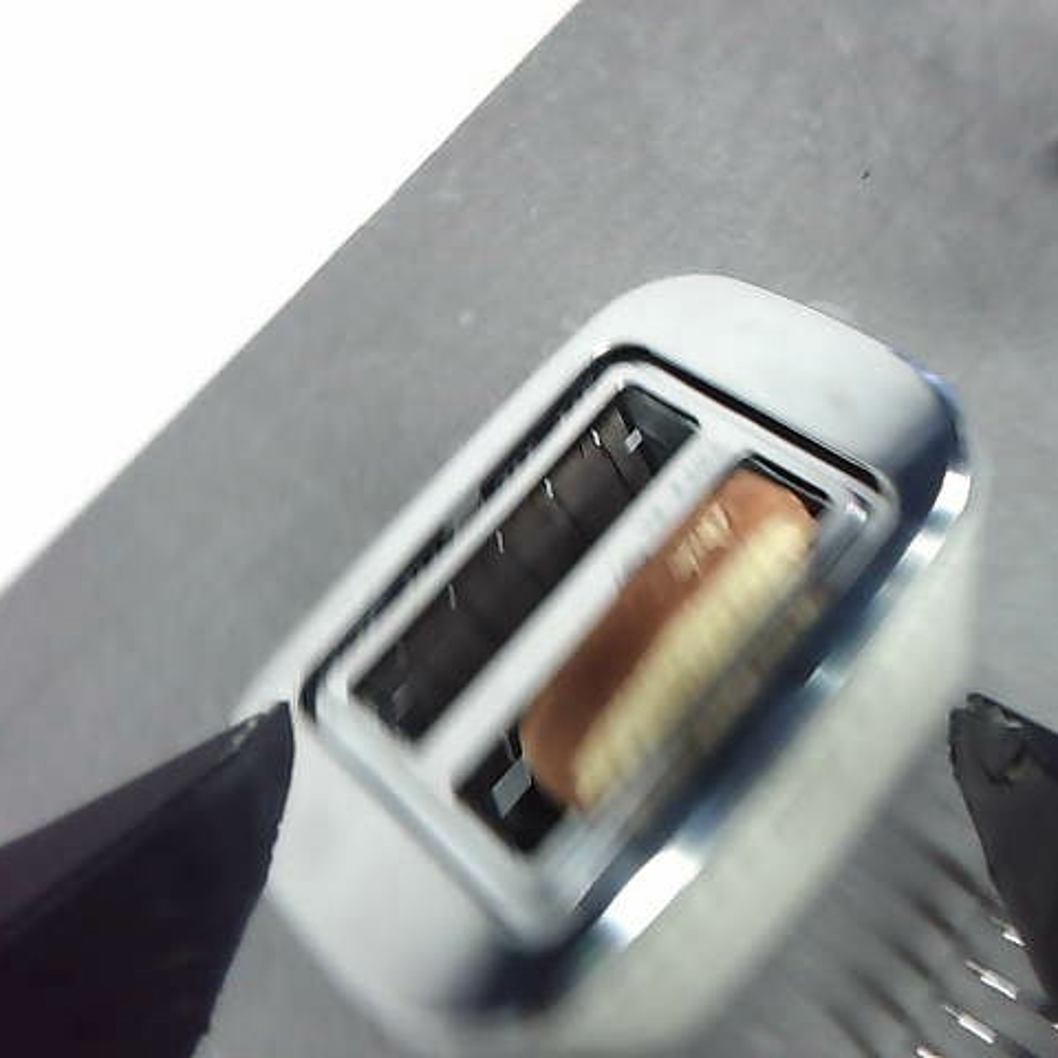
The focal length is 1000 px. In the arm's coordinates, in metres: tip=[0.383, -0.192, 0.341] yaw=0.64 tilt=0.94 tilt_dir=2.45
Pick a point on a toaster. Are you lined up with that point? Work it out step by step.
Toaster: pixel (876, 422)
Where the gripper would land if it went straight down: (888, 1004)
Offset right in the picture ≈ 0.036 m
Offset up in the picture ≈ 0.140 m
Picture right, in the arm's axes = (cos(yaw), sin(yaw)) = (cos(0.64), sin(0.64)) = (0.802, 0.597)
Picture up, in the arm's axes = (-sin(yaw), cos(yaw)) = (-0.597, 0.802)
Move = offset right * picture right + offset up * picture up = 0.036 * (0.802, 0.597) + 0.140 * (-0.597, 0.802) = (-0.055, 0.134) m
Target = tip + move = (0.383, -0.192) + (-0.055, 0.134) = (0.328, -0.058) m
Distance to move = sqrt((-0.055)^2 + 0.134^2) = 0.145 m
Lined up (within 0.02 m)? 0.145 >= 0.02, so no
